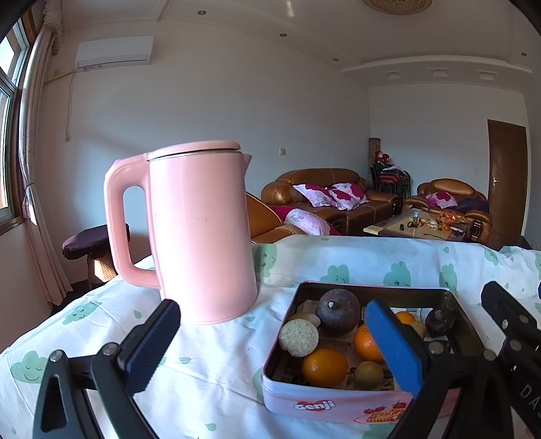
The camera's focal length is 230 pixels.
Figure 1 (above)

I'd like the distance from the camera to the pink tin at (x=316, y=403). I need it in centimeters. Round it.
I'd say 11cm.

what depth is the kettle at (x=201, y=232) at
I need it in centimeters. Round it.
It's roughly 23cm from the lens.

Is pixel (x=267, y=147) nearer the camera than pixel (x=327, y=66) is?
Yes

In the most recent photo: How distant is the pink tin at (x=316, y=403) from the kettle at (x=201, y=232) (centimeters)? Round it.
roughly 19cm

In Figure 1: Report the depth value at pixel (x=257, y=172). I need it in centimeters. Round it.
I'd estimate 268cm.

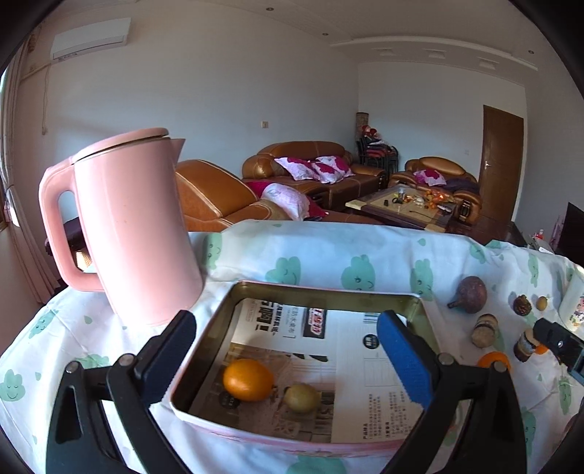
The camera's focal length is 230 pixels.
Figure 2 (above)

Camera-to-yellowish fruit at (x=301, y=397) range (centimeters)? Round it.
Depth: 14cm.

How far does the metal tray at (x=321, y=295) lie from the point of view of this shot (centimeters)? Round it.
That's 22cm.

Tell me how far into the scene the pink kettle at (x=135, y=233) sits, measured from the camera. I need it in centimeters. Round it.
Its depth is about 18cm.

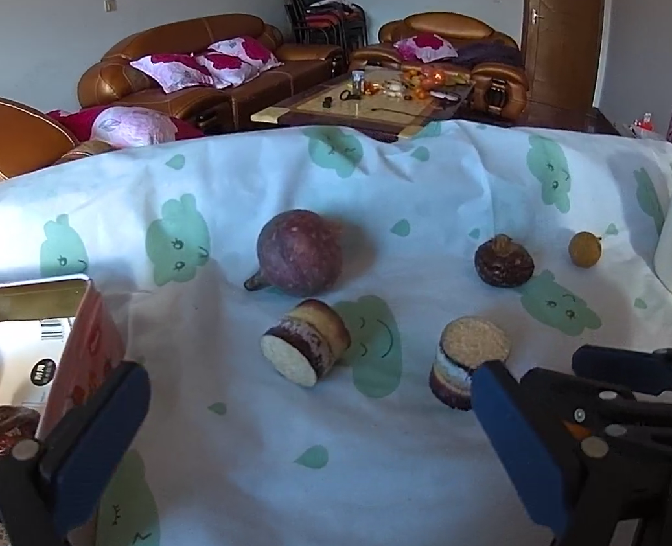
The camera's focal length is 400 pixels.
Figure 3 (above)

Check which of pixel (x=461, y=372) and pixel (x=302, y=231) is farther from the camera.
Looks like pixel (x=302, y=231).

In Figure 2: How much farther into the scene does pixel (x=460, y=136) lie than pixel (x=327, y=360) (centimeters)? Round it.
251cm behind.

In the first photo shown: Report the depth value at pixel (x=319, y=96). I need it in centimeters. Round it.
Roughly 315cm from the viewpoint.

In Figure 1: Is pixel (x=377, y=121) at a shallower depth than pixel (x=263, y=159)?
No

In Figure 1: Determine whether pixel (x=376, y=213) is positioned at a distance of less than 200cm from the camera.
No

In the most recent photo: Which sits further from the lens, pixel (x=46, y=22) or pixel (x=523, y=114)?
Pixel (x=523, y=114) is further away.

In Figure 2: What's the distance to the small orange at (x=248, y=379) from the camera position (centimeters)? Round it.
Approximately 14cm.

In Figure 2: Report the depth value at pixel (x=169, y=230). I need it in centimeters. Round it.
That's 22cm.

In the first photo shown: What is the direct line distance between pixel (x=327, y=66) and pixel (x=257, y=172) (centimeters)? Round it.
The distance is about 247cm.

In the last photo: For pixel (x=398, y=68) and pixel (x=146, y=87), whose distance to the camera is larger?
Pixel (x=398, y=68) is deeper.

